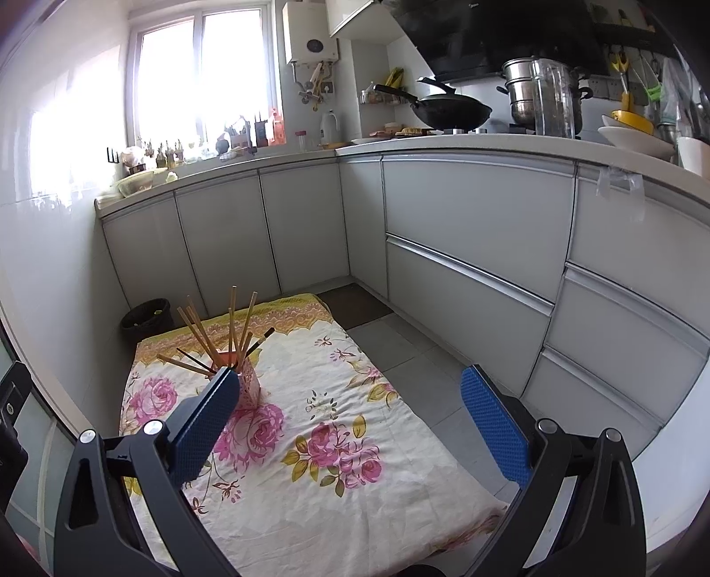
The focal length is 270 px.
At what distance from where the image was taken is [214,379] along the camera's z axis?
0.093m

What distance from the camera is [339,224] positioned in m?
1.388

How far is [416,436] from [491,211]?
0.547 m

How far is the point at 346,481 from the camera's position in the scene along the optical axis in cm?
33.7

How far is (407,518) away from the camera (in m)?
0.268

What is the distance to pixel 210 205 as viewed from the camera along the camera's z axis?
1.054m

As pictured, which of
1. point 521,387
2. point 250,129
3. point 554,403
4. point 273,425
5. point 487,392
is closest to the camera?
point 487,392

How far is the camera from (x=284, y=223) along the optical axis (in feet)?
4.109

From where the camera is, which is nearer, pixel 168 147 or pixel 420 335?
pixel 420 335

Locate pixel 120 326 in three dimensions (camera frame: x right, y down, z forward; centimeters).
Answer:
(-98.0, 13.8, 85.8)

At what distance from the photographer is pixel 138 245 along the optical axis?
94.6cm

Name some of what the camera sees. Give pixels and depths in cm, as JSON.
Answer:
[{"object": "cloth", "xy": [337, 502], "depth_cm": 30.5}, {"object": "holder", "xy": [249, 386], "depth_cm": 46.2}, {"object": "wok", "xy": [453, 111], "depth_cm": 77.8}]

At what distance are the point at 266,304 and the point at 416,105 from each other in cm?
89.5

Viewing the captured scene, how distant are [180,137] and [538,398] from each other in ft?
7.250

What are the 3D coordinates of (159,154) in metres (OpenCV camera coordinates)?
(-1.186, -0.866, 1.228)

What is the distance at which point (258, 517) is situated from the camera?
279mm

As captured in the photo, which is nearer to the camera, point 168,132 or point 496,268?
point 496,268

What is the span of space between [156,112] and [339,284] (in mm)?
1722
